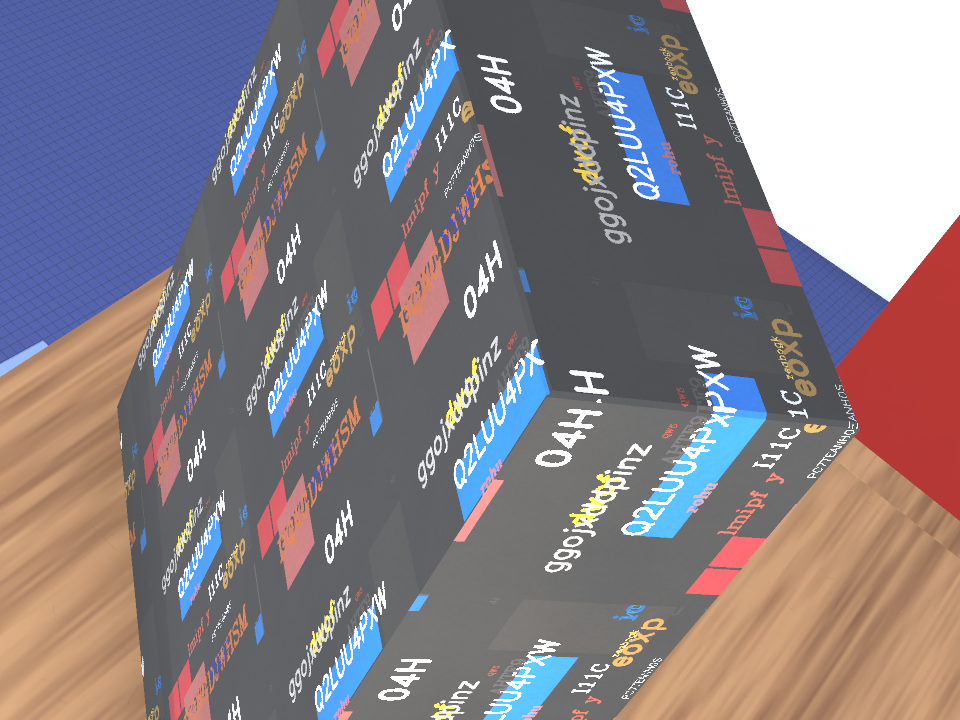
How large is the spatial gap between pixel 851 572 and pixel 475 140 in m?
0.337

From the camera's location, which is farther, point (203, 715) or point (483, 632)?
point (203, 715)

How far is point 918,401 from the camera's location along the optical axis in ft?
6.028

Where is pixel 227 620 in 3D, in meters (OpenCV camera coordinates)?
(-0.058, 0.059, 0.420)

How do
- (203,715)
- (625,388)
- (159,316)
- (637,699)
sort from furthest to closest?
(637,699), (159,316), (203,715), (625,388)

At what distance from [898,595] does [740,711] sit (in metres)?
0.090

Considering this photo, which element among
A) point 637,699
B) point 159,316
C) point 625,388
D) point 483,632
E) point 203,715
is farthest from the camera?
point 637,699

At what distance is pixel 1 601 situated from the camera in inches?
18.94

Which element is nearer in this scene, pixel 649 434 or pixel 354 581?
pixel 649 434

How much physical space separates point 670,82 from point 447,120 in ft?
0.160

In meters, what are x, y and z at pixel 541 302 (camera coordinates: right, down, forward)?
(0.010, -0.009, 0.297)

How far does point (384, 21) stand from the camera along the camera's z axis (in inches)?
14.41

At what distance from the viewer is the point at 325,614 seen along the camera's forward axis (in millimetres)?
363

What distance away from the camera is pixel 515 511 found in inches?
12.10

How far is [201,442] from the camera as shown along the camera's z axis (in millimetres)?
454

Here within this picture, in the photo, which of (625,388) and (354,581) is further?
(354,581)

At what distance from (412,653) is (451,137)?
0.309 feet

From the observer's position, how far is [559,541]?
31.7 cm

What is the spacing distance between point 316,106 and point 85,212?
2.444 meters

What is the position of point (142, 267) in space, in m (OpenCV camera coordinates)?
(-0.503, -0.138, 2.744)

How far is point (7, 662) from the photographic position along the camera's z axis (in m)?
0.470

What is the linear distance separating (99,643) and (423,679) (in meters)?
0.166

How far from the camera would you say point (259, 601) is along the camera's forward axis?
1.315ft
